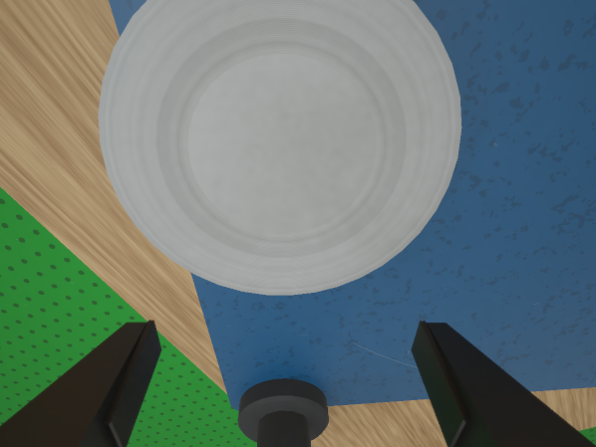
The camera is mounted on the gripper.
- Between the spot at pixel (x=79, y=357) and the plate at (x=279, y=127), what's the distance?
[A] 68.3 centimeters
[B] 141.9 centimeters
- [B]
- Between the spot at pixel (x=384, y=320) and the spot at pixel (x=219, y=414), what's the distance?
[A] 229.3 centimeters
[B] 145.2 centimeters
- [B]
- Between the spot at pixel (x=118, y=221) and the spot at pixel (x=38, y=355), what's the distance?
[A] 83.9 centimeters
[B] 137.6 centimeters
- [B]
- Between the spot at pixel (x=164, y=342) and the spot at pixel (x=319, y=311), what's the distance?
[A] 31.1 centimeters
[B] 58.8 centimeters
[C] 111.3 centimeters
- [C]
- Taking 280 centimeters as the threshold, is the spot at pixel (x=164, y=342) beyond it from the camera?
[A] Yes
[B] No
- [B]
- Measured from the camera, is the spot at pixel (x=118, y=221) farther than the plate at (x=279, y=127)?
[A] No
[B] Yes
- [B]
